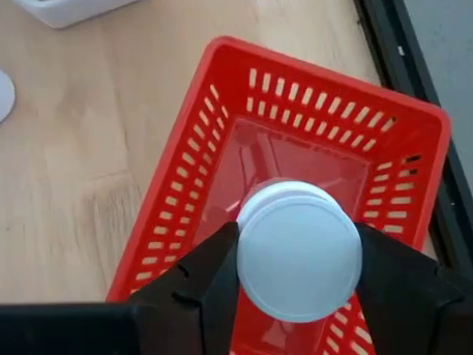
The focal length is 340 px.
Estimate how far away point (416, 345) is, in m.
0.067
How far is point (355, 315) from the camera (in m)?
0.159
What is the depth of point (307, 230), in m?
0.087
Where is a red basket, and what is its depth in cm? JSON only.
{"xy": [282, 119], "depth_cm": 18.6}
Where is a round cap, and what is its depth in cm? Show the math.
Location: (299, 242)
Endpoints: (299, 193), (299, 321)
Size in pixels = 321 - 193 = 128 px
Actual size ~ 3.3 cm
Distance = focal length * actual size / size in pixels = 340 * 3.3 / 128 = 8.8 cm
